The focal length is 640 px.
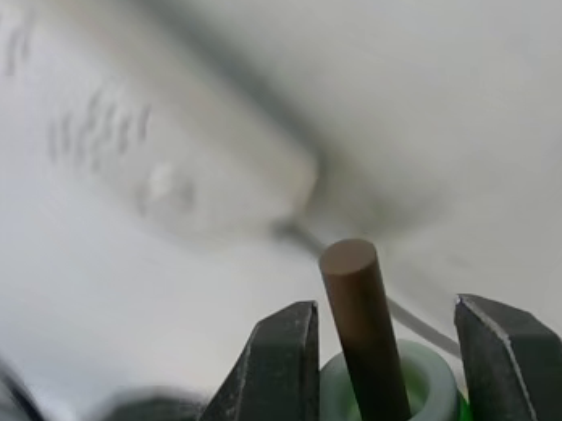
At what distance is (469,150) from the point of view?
0.678ft

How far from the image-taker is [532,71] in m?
0.17

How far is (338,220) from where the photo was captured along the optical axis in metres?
0.26

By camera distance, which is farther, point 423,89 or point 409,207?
point 409,207

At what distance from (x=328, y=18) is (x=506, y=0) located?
0.05 meters

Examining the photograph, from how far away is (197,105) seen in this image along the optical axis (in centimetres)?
19.6

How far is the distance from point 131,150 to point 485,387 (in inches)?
6.57

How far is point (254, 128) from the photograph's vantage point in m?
0.20

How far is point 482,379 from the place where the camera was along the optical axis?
0.265ft

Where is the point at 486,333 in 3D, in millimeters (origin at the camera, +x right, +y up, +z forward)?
(27, -16, 81)

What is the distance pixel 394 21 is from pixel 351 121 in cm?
4.4

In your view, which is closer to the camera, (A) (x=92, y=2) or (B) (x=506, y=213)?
(A) (x=92, y=2)

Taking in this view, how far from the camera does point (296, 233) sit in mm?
279

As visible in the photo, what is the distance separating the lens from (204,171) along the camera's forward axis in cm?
21.6

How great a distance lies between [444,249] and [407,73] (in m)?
0.09

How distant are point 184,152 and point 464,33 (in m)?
0.10

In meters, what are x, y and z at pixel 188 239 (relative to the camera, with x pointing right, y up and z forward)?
(-0.036, -0.012, 0.256)

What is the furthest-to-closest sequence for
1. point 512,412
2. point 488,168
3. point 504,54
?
1. point 488,168
2. point 504,54
3. point 512,412

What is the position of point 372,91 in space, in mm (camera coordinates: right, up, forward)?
(29, 37, 200)

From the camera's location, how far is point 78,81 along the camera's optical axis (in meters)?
0.20

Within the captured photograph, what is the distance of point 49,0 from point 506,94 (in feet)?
0.42

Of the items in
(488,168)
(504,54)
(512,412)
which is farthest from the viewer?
(488,168)
